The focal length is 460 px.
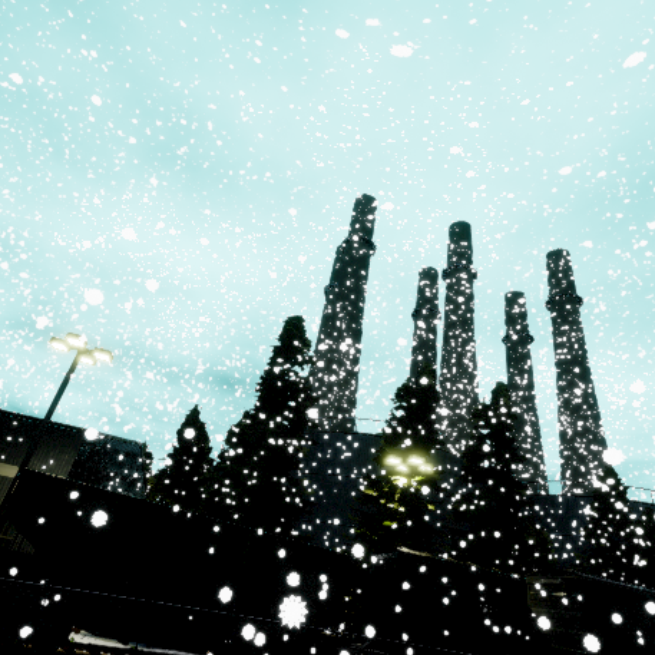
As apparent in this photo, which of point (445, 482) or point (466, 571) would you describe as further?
point (445, 482)

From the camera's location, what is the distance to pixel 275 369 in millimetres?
8857

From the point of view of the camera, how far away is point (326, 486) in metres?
31.9

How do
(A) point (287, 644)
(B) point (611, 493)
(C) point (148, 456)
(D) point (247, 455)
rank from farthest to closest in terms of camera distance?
(C) point (148, 456) → (B) point (611, 493) → (D) point (247, 455) → (A) point (287, 644)

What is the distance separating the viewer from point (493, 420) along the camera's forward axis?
55.2 ft

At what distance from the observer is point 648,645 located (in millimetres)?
15508

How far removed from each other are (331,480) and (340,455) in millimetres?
1845

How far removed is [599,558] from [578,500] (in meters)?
6.83

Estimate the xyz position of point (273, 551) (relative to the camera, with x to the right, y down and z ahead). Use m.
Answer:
(-1.94, 7.87, 16.23)

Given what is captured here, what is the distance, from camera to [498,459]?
28.1 m

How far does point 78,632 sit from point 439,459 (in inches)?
909

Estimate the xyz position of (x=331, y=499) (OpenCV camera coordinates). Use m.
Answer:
(0.22, 11.66, 31.24)

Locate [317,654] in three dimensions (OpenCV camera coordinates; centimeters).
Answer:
(-38, 1131, 1611)

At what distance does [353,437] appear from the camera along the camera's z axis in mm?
33113

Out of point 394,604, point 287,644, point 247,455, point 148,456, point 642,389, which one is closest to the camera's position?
point 642,389

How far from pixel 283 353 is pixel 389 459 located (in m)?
10.3

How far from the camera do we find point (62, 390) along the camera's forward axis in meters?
18.0

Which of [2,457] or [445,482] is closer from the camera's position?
[2,457]

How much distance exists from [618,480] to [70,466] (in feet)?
114

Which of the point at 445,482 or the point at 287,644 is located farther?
the point at 445,482

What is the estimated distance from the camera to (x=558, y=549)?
37.1m

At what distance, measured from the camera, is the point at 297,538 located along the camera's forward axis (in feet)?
101

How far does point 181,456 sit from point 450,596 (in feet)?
46.0
